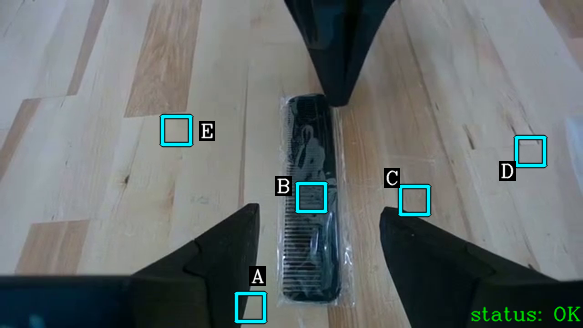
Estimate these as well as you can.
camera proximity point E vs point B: point B
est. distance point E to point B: 104 mm
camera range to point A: 149 mm
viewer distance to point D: 169 mm
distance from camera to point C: 164 mm
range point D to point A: 180 mm
